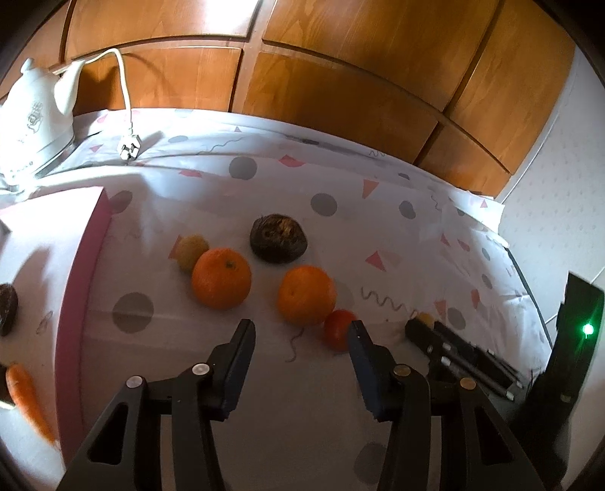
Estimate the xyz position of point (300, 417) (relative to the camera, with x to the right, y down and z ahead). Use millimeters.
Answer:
(0, 93, 118)

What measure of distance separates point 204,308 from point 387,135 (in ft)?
1.420

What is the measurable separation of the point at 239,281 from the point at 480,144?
61.8 cm

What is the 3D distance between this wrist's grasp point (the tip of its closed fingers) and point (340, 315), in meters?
0.035

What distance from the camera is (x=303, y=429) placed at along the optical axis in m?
0.113

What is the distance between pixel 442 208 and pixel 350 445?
35.8 centimetres

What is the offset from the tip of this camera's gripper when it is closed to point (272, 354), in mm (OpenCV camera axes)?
(-18, 24, 10)

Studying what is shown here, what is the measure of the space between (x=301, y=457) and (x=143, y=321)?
12.7 cm

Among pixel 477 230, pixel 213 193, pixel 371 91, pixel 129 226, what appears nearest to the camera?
pixel 129 226

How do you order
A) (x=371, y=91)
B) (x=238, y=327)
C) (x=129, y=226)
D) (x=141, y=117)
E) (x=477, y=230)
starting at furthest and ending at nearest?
(x=477, y=230), (x=371, y=91), (x=141, y=117), (x=129, y=226), (x=238, y=327)

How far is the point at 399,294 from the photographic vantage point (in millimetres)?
214

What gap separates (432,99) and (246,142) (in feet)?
1.199

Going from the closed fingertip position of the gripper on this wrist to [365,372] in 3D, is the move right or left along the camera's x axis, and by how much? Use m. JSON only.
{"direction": "right", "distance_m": 0.026}

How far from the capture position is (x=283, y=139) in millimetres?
327

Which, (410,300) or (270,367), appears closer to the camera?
(270,367)

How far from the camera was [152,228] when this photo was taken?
164 millimetres

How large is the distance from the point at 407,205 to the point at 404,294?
0.519ft

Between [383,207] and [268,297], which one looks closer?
[268,297]

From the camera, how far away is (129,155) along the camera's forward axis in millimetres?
211

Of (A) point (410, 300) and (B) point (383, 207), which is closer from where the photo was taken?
(A) point (410, 300)

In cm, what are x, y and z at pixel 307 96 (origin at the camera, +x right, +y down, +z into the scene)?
(1.1, -27.6, 31.2)

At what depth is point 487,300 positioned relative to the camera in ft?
0.870

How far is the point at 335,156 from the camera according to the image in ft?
1.112

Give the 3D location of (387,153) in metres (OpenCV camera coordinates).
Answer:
(0.176, -0.223, 0.410)

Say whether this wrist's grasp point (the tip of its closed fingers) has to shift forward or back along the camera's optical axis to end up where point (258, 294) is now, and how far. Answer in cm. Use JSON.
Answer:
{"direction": "forward", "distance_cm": 3.5}

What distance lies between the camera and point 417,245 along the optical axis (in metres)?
0.278

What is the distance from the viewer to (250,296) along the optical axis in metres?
0.162
